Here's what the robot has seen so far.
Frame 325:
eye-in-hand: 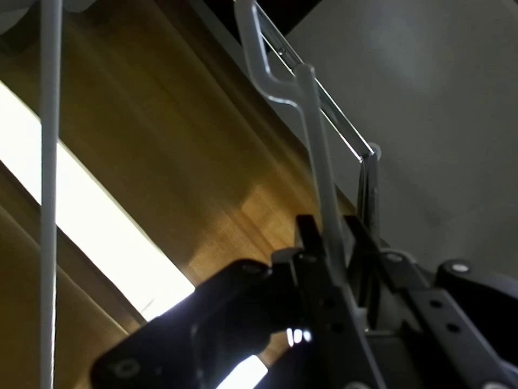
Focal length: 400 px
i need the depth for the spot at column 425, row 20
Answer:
2.05 meters
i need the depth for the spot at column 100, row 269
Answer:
1.12 meters
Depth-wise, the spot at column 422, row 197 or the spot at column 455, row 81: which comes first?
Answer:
The spot at column 455, row 81
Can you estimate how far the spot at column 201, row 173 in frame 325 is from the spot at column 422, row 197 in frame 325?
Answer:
1.65 meters
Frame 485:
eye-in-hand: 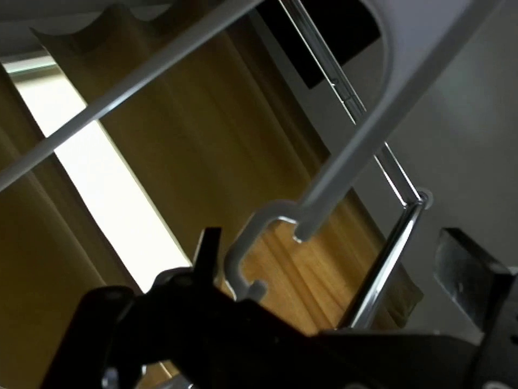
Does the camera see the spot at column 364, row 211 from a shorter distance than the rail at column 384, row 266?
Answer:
Nope
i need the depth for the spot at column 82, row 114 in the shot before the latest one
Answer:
1.26 meters
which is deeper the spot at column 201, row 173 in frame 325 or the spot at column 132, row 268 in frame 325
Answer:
The spot at column 201, row 173 in frame 325
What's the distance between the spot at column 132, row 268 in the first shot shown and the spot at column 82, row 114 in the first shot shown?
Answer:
0.52 meters
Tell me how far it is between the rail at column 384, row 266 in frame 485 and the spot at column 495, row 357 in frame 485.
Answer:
0.36 meters
